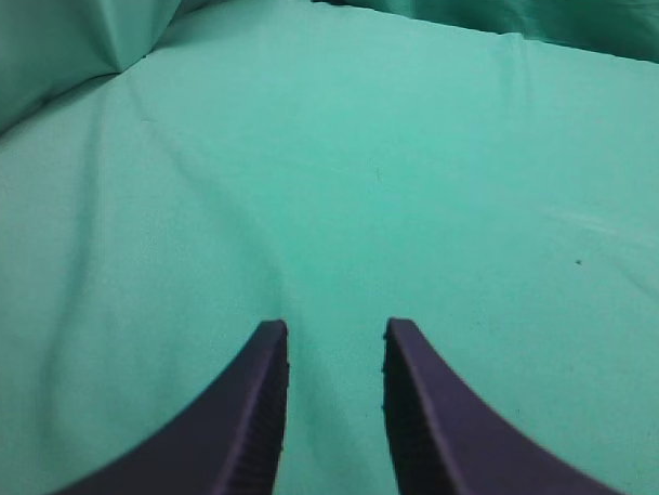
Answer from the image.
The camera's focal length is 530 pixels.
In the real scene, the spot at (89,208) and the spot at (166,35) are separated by 26.2 centimeters, point to point.
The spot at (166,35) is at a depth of 53.0 centimeters.
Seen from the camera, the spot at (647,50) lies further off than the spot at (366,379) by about 35.0 centimeters.
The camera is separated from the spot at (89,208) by 34.6 centimeters.
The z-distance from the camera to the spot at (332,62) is 53.1 centimeters.
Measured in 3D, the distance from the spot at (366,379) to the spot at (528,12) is 56.9 centimeters.
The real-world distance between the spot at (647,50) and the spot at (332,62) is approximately 37.6 centimeters.
